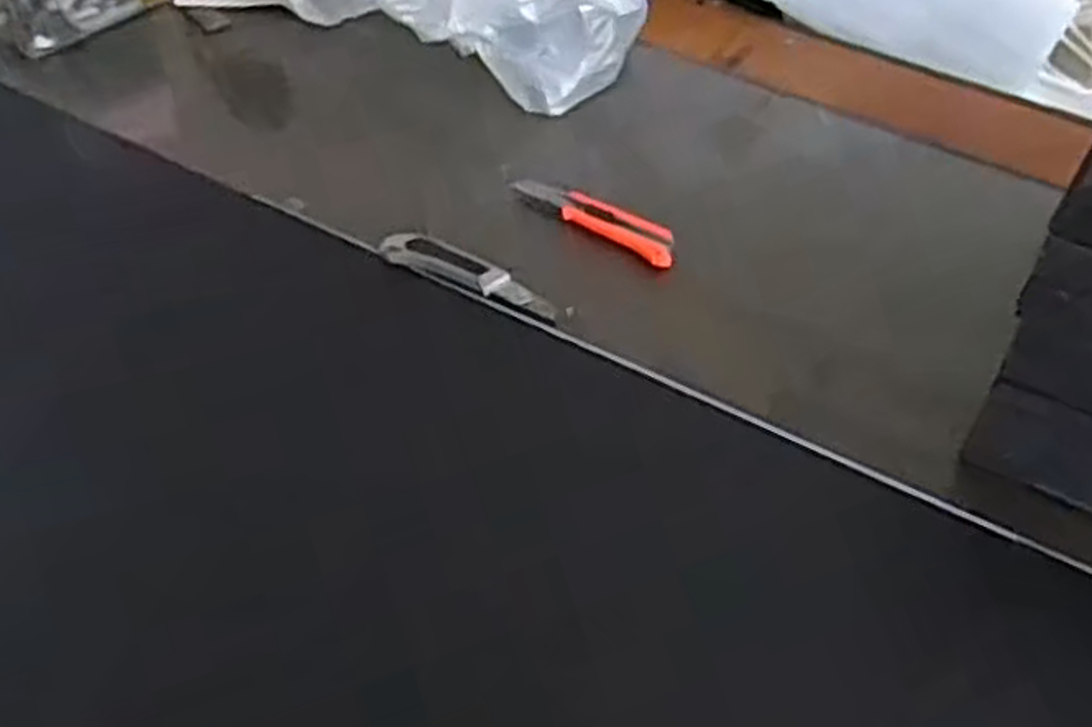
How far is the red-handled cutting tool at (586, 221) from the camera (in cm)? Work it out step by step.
Edge pixels: (514, 182), (674, 266)
Physical size across the line of sight ≈ 17.5 cm
Size in the image = √((674 - 514)² + (266 - 182)²) = 181 px
Focal length ≈ 1040 px
Depth = focal length × physical size / size in the image = 1040 × 17.5 / 181 = 100.6 cm
